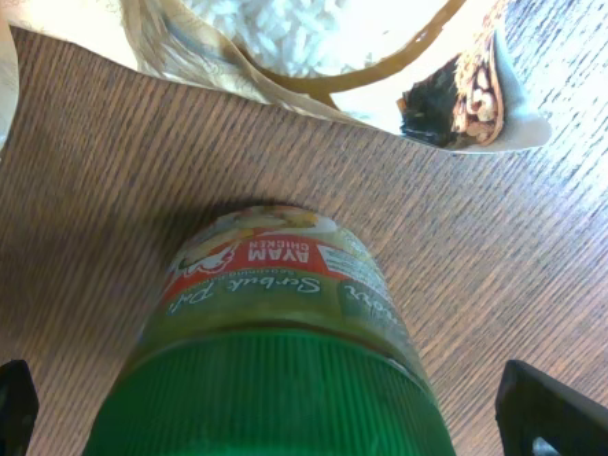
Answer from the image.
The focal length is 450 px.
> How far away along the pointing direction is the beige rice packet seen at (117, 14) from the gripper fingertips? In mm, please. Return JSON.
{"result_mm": 42}
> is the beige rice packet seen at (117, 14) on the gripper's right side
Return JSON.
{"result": false}
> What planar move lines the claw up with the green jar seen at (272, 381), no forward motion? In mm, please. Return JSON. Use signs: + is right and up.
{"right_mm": 1, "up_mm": 26}
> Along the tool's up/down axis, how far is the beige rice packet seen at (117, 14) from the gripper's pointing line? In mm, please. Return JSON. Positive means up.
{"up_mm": 72}
